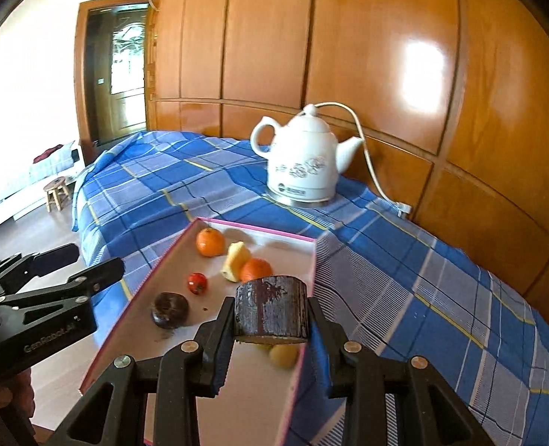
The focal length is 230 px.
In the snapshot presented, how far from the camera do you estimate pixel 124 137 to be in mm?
3413

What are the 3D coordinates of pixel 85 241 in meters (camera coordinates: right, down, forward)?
(-0.373, 0.026, 0.337)

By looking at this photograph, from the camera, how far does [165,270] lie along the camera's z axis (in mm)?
270

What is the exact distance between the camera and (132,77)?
3.030 m

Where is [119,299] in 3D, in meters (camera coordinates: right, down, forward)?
(-0.203, 0.095, 0.237)

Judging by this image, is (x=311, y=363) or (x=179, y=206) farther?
(x=179, y=206)

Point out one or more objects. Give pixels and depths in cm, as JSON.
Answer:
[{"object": "pink-rimmed tray", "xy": [289, 262], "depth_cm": 31.8}]

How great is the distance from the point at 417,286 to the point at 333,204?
242 millimetres

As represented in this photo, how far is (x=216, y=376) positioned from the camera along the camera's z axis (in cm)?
6.3

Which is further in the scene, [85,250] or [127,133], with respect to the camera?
[127,133]

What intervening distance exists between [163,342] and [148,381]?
0.580 ft

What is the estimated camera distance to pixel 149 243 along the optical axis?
0.330m

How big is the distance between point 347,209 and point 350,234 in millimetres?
99

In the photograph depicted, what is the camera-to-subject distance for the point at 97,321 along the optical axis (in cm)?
21.7

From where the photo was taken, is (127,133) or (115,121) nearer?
(115,121)

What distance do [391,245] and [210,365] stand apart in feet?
1.288

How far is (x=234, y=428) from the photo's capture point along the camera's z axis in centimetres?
13.7

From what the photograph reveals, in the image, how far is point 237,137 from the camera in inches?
32.34
